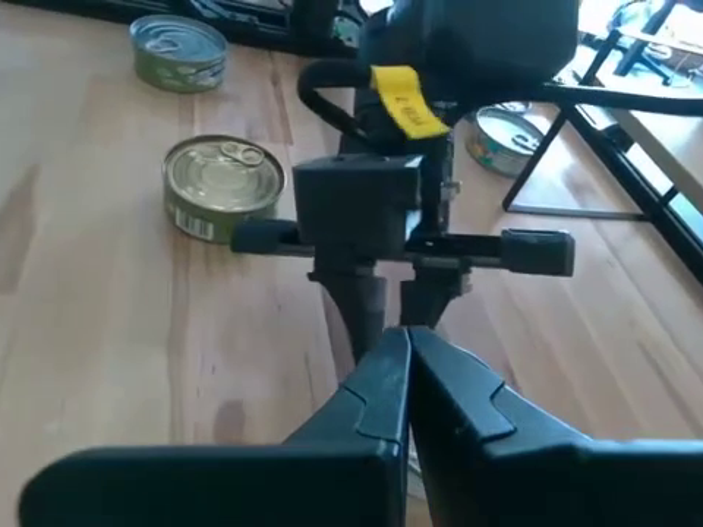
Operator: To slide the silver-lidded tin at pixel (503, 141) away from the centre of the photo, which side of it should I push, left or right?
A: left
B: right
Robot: A
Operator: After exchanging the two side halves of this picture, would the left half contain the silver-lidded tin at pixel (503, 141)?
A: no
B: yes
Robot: B
